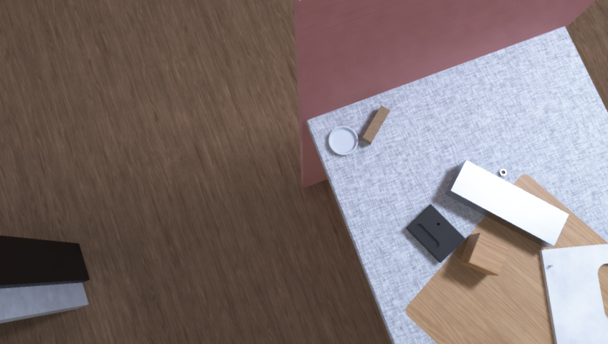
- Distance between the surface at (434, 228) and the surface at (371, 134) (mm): 225 millimeters
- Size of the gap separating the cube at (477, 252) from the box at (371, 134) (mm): 269 millimeters
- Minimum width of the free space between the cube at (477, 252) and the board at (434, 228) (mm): 11 millimeters
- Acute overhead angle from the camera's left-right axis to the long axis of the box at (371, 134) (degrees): 59 degrees
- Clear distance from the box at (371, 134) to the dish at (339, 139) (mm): 7 millimeters
